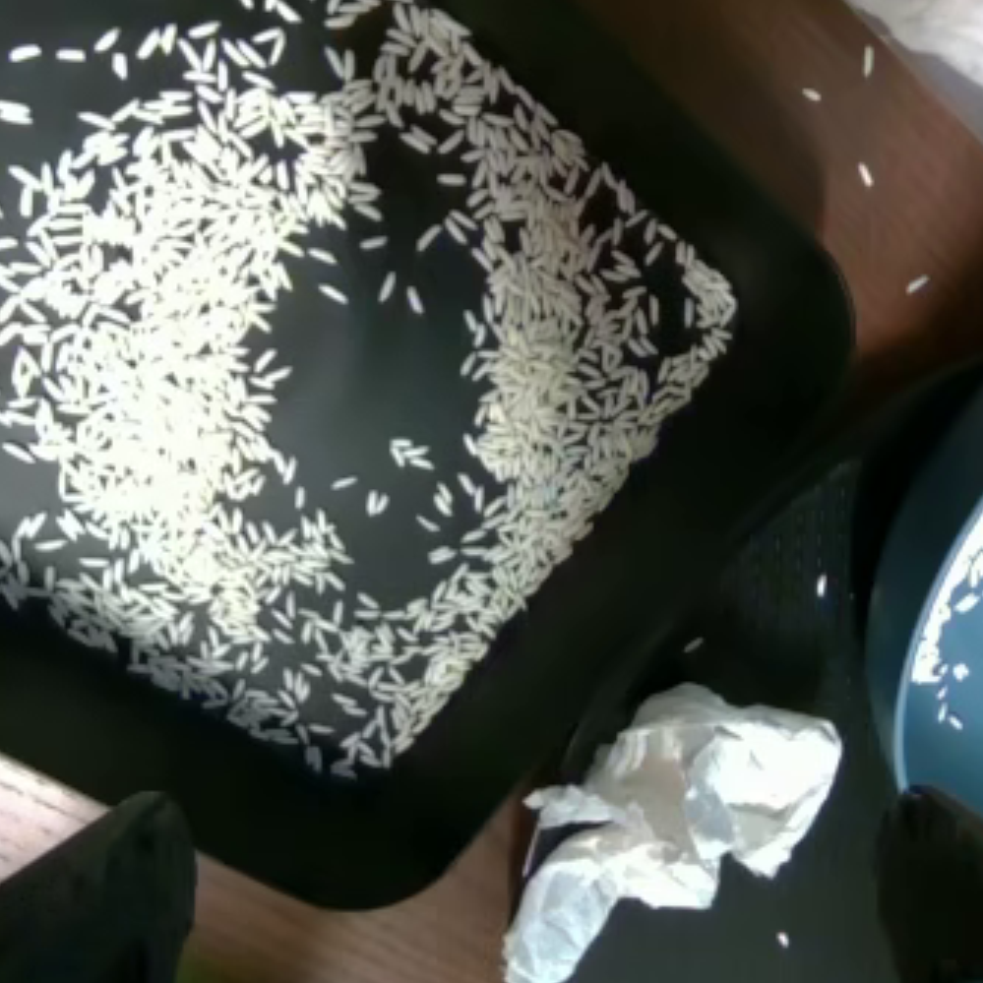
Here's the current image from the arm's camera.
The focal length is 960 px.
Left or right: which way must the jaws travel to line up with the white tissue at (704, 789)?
Right
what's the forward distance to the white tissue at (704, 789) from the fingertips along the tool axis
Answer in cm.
~11.6cm
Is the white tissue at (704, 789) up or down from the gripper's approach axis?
Down
